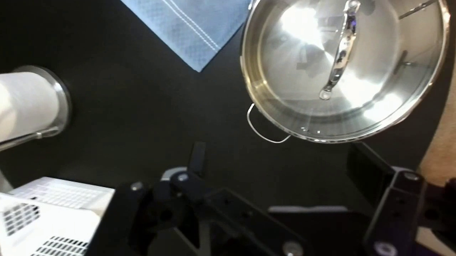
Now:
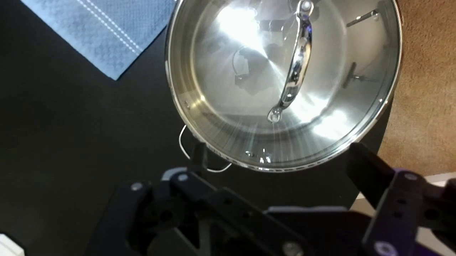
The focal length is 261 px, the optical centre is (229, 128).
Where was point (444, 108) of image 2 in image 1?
out of view
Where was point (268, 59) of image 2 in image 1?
[324, 50]
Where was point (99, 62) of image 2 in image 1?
[188, 58]
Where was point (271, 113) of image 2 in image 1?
[322, 91]
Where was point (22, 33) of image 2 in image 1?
[137, 40]
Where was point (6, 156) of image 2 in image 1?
[121, 130]
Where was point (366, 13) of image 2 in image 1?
[417, 6]
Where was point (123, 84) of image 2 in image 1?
[205, 75]
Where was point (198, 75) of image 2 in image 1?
[264, 67]
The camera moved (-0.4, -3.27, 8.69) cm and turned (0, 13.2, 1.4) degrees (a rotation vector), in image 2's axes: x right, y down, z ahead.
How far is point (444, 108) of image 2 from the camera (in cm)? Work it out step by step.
Match in image 1: out of view, so can't triangulate
Estimated depth ≈ 115.5 cm
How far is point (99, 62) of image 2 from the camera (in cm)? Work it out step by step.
Match in image 1: (188, 58)
Lens distortion: small
With the camera's turn undone = (188, 58) rotated by (0, -13.2, -1.4) degrees = (121, 55)
Shift in x = 121 - 99 = 22 px
Pixels from centre = 121 - 229 = -108 px
Depth = (focal length · move right - pixels from centre · move ahead) / shift = (261 · (-0.4) - (-108) · 8.69) / 22 = (-104.4 - (-938.52)) / 22 = 834.12 / 22 = 37.9 cm
